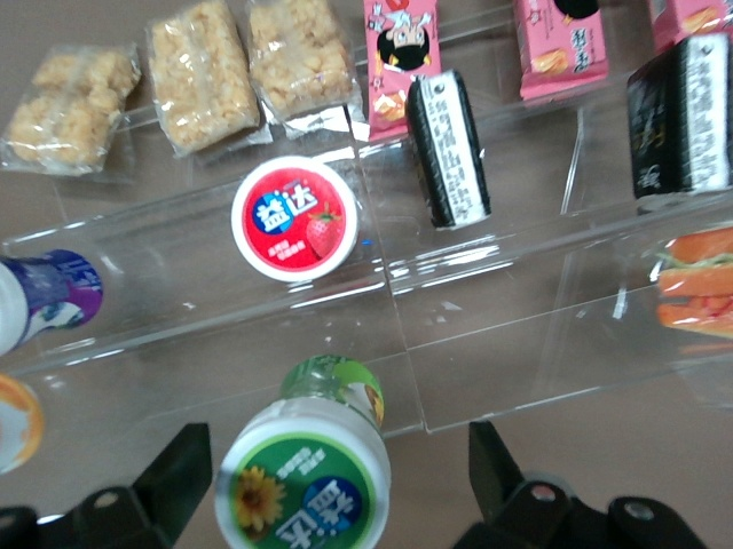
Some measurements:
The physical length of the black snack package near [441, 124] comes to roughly seven centimetres.
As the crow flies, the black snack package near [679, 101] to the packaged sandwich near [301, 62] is twenty-two centimetres.
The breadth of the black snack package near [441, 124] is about three centimetres.
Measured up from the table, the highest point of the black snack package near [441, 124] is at fourteen centimetres.
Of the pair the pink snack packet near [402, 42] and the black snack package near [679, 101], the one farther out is the pink snack packet.
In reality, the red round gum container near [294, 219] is five centimetres wide.
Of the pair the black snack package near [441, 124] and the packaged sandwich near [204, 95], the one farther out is the packaged sandwich.
